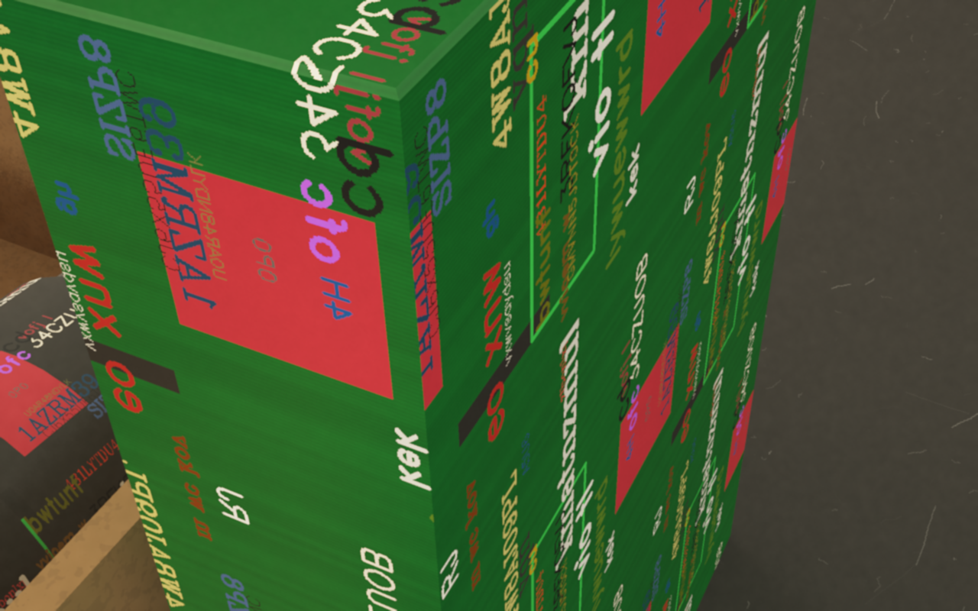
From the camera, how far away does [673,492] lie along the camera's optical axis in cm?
31.1

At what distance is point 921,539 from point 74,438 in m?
0.276

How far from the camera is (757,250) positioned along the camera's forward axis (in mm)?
320

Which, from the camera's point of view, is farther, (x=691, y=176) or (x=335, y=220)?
(x=691, y=176)

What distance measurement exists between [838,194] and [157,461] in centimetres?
43.3

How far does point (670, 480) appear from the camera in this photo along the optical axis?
0.995 ft

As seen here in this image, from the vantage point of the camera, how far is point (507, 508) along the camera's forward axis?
7.59 inches

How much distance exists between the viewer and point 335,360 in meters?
0.154

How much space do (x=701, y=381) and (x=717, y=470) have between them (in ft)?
0.224

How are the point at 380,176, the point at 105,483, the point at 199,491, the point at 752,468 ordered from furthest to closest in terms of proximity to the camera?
the point at 752,468
the point at 105,483
the point at 199,491
the point at 380,176

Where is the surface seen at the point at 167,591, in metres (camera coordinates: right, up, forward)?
(-0.054, -0.048, 0.215)

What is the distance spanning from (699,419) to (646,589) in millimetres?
44

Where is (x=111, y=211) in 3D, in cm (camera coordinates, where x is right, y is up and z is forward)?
(-4.5, 1.1, 15.6)

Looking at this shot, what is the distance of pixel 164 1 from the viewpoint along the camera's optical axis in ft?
0.450

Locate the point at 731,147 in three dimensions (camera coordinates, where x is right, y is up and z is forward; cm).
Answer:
(4.9, 3.2, 26.0)

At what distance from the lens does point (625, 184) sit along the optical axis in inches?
7.87

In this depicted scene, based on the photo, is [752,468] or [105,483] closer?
[105,483]

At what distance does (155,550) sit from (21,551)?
76mm

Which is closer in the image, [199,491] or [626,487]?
[199,491]

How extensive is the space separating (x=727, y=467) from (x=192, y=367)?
240mm

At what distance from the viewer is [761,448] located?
45.6 centimetres

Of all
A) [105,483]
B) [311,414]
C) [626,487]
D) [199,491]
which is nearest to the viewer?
[311,414]

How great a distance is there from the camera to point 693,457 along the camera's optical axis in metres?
0.322
